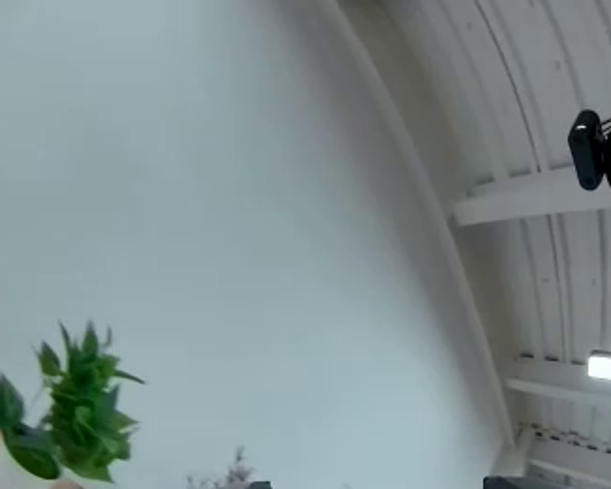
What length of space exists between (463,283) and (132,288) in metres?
1.86

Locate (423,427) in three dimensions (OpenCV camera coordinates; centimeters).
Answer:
(76.6, 120.8, 150.5)

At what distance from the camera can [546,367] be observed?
1.74 metres

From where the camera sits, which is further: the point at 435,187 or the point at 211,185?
the point at 435,187

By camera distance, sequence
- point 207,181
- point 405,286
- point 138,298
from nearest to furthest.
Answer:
point 138,298, point 207,181, point 405,286

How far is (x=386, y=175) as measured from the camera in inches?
65.46

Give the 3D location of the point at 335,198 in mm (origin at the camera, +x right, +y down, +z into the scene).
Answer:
(147, -236, 1485)

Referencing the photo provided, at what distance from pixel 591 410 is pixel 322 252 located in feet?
9.71

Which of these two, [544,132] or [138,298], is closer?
[138,298]

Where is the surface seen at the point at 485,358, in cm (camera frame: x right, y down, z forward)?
(145.2, 86.6, 185.4)

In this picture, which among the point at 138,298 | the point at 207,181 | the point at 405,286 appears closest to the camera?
the point at 138,298

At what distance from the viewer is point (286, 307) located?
1.26 meters

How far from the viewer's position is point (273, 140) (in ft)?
4.55

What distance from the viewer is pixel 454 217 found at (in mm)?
1678

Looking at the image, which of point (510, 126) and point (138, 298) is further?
point (510, 126)

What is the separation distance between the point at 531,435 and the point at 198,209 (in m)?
3.84

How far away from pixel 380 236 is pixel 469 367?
133.5 centimetres

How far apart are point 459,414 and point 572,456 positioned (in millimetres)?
2020

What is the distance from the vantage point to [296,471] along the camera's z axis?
109.1cm

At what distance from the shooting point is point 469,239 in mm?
1737

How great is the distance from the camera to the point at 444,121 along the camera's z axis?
67.58 inches

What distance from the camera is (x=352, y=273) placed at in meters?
1.45

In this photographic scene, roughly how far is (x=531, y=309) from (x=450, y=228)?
3.424ft
